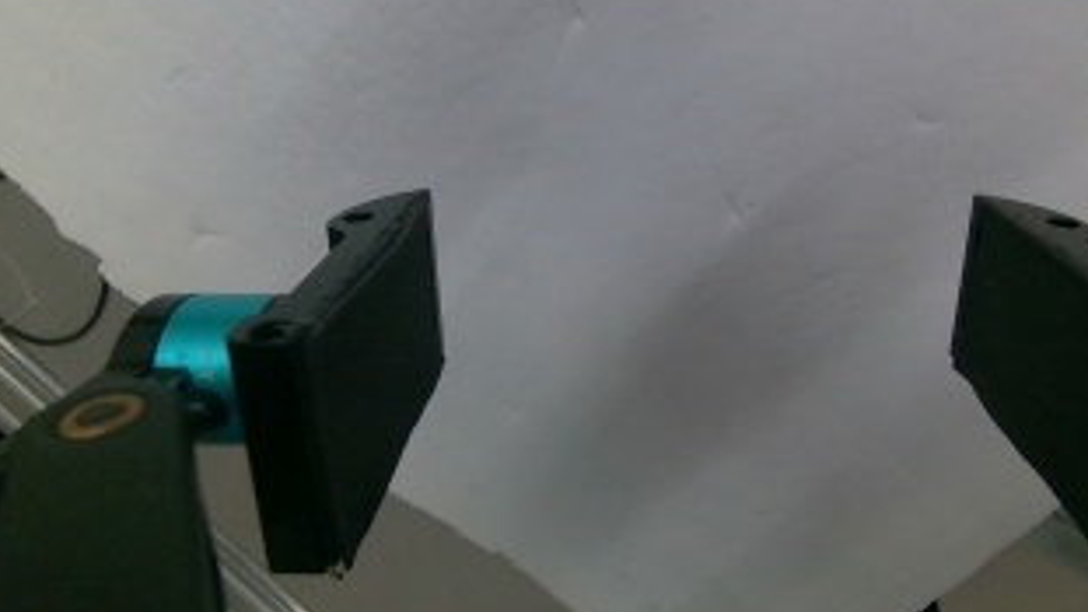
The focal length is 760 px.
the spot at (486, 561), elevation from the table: 0 mm
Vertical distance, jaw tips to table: 27 mm
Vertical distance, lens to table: 137 mm
